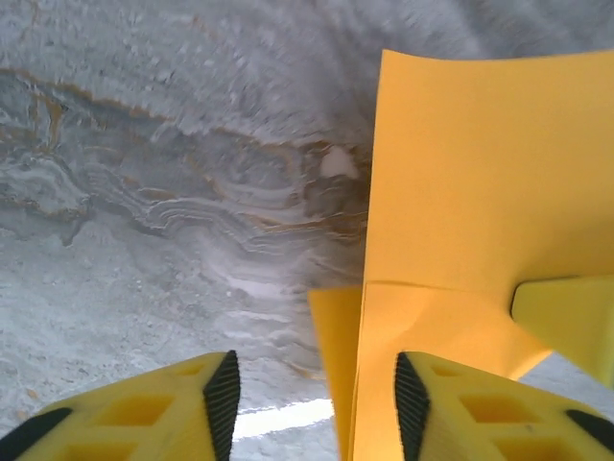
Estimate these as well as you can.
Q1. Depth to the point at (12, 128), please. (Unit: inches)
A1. Approximately 6.0 inches.

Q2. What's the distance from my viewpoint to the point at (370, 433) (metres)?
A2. Approximately 0.152 metres.

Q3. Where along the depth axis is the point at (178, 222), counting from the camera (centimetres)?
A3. Approximately 17.6 centimetres.

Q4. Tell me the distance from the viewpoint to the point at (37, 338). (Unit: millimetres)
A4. Approximately 155 millimetres.

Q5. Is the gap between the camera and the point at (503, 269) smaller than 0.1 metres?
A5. Nope.

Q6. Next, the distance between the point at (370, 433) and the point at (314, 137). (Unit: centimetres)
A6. Approximately 14.3 centimetres.

